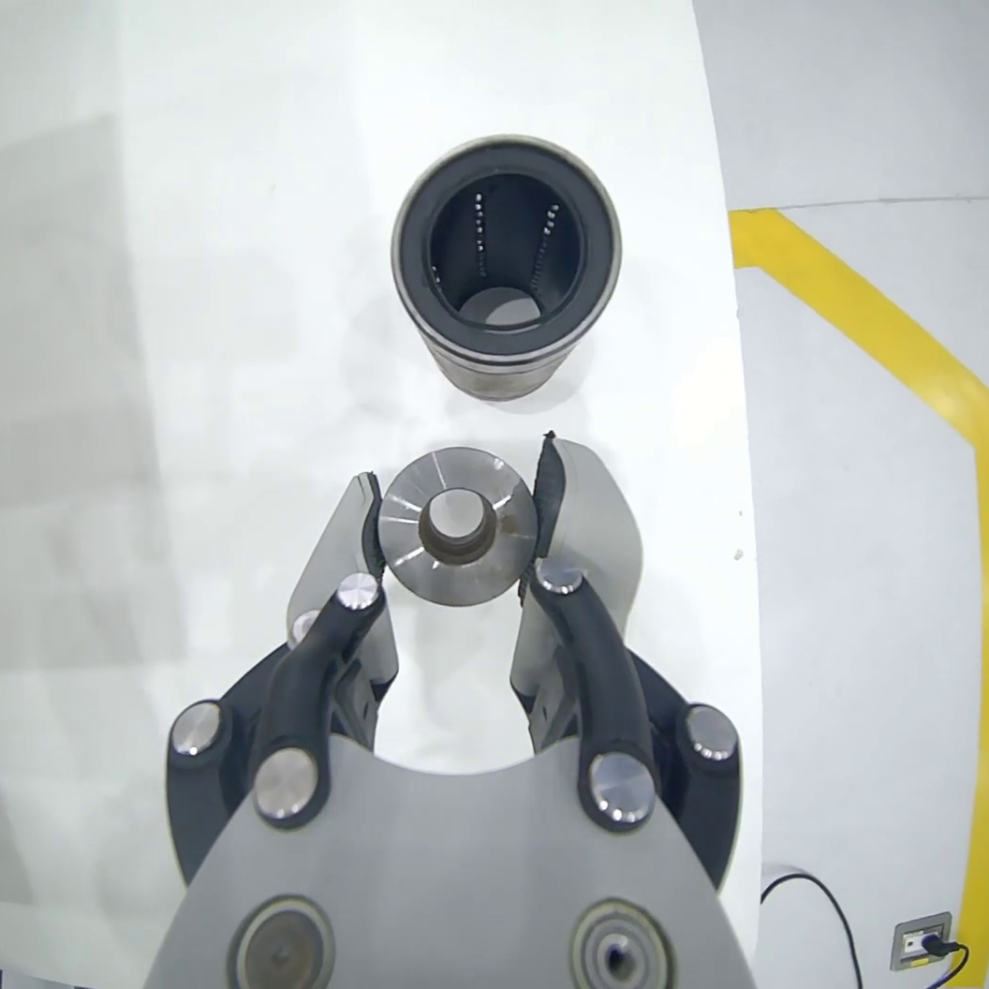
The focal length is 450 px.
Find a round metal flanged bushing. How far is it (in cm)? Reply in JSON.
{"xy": [508, 238], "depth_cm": 12.7}
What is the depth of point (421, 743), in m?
0.177
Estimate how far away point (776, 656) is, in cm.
75.1
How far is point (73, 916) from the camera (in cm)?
19.2
